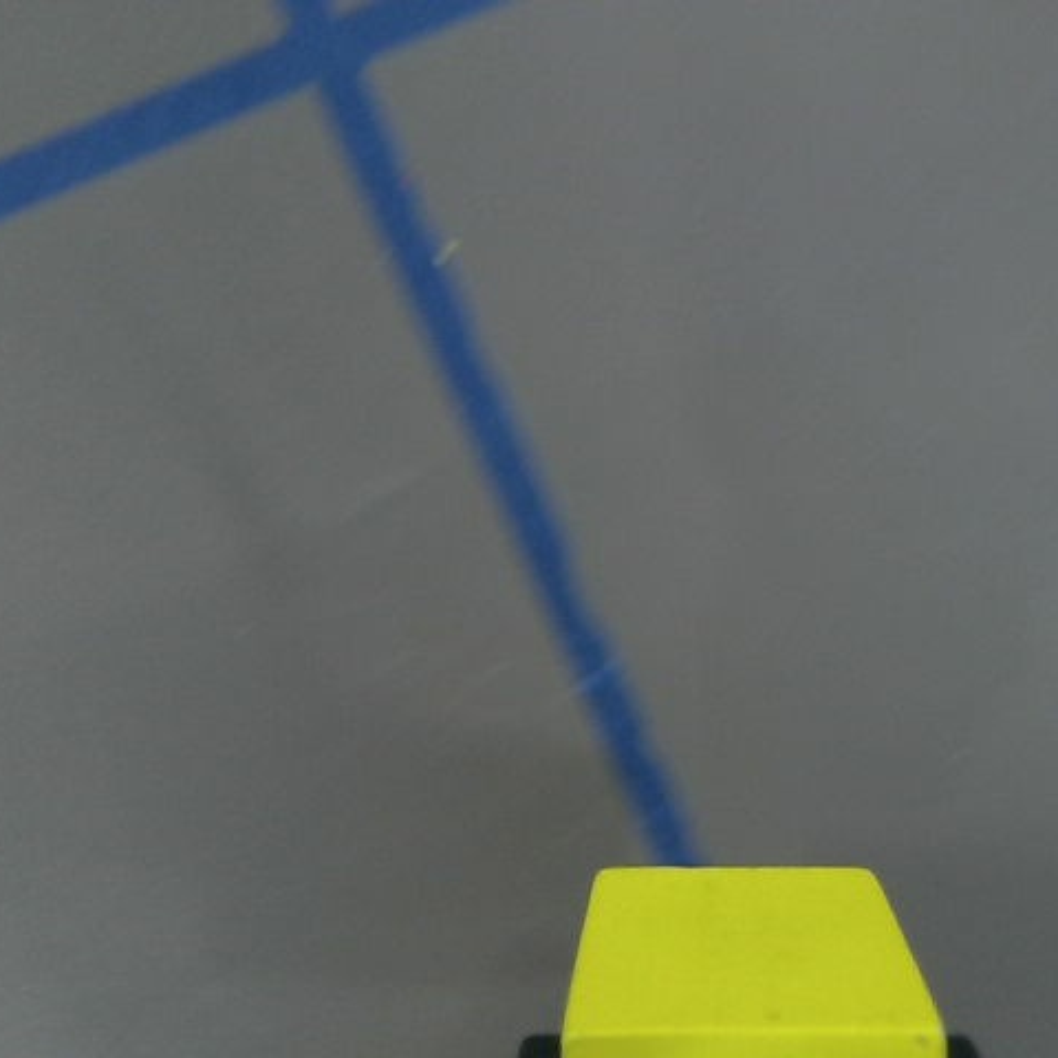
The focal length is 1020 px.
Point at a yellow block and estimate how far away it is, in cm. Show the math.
Location: (702, 959)
Edge pixels: (576, 963), (913, 963)
Apparent size = 913 - 576 = 337 px
Real size: about 4.8 cm
Distance = focal length * real size / apparent size = 1020 * 4.8 / 337 = 14.5 cm
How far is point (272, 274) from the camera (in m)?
0.203
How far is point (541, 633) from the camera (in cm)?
21.9
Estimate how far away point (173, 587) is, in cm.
20.7
